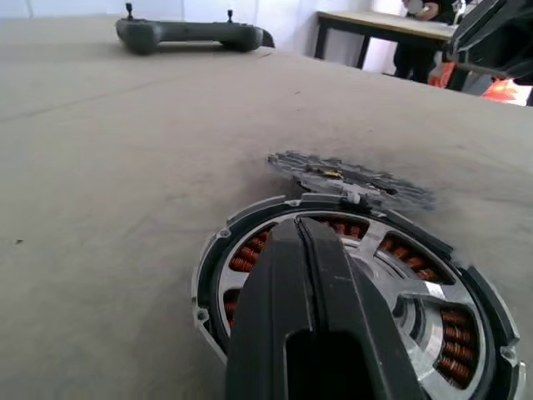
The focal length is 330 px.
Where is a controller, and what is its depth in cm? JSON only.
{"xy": [141, 35], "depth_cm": 38.5}
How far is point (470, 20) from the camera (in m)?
0.126
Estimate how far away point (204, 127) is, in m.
0.247
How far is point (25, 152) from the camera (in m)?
0.188
